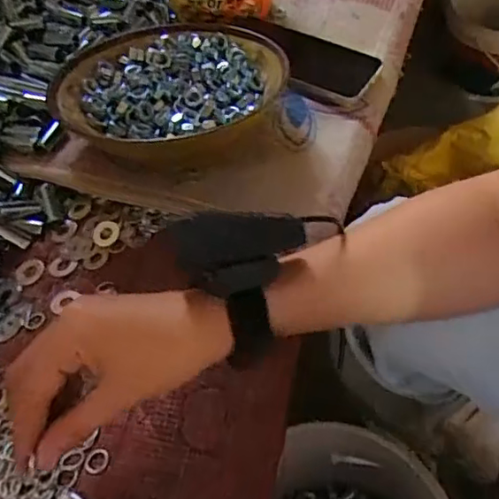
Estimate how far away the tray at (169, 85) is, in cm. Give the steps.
Edge pixels: (49, 92), (285, 90)
Physical size ≈ 21.2 cm
Size in pixels = √((285 − 49)² + (92 − 90)²) = 236 px
Focal length ≈ 570 px
Depth = focal length × physical size ÷ size in pixels = 570 × 21.2 ÷ 236 = 51.2 cm
